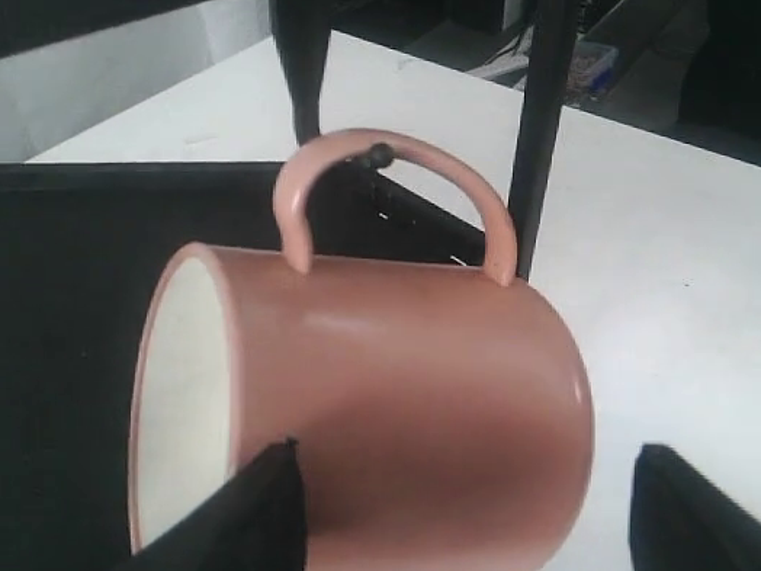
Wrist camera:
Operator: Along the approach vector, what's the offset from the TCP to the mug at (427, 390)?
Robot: The mug at (427, 390): 2.4 centimetres.
